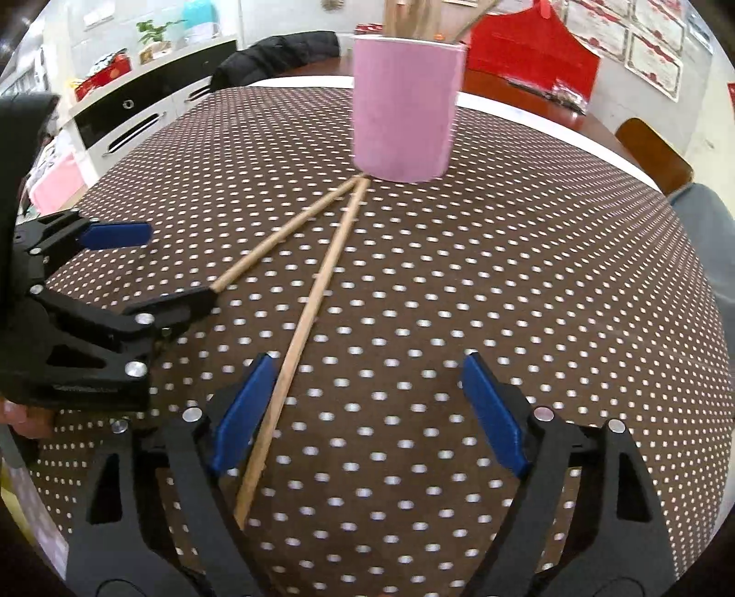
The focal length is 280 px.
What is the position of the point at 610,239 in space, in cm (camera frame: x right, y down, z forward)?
(21.5, -3.9, 18.1)

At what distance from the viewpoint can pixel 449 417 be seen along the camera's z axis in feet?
0.359

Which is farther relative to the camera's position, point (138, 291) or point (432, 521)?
point (138, 291)

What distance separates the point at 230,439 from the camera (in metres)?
0.069

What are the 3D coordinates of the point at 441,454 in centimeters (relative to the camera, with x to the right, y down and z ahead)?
(3.0, 7.1, 10.0)

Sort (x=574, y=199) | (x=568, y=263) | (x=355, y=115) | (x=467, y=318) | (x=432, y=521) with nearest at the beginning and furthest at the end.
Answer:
1. (x=432, y=521)
2. (x=467, y=318)
3. (x=568, y=263)
4. (x=355, y=115)
5. (x=574, y=199)

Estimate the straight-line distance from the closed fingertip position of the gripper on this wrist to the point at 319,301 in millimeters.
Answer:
40

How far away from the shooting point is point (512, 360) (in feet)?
0.407

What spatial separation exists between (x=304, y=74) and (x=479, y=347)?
0.632 meters

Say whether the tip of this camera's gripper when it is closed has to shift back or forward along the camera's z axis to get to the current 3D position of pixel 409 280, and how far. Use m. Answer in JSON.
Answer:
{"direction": "forward", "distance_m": 0.024}

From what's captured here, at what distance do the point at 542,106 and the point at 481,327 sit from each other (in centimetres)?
61.1

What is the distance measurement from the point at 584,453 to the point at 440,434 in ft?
0.206

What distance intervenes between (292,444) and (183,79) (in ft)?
4.515

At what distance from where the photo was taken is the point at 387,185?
0.679 ft

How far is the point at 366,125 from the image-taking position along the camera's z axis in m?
0.184

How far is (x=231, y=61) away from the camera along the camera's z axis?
18.54 inches

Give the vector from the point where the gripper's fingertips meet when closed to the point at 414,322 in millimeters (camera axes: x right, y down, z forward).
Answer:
(21, -17, 9)

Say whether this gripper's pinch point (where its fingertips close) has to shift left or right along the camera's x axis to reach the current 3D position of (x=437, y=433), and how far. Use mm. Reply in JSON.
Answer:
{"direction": "right", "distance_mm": 28}

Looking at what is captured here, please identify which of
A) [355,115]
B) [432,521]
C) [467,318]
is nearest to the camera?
[432,521]

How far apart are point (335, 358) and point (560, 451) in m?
0.100

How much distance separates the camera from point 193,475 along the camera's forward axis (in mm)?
47

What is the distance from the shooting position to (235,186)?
8.19 inches

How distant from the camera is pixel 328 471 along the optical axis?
9.6cm

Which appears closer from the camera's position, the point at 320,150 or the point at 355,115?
the point at 355,115

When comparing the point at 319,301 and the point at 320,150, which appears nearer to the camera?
the point at 319,301

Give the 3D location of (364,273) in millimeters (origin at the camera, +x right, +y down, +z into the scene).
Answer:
(-2, -6, 156)

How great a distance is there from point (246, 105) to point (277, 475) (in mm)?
456
